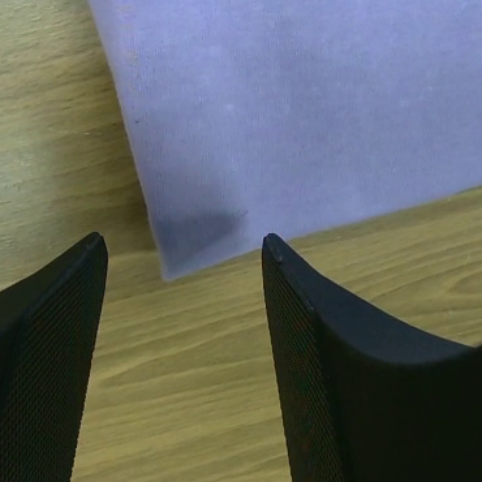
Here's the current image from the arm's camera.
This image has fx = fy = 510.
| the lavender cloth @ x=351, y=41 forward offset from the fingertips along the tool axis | 0.05 m |
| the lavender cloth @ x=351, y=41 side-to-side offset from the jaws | 0.05 m right |
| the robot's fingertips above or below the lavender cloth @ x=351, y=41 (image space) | below |
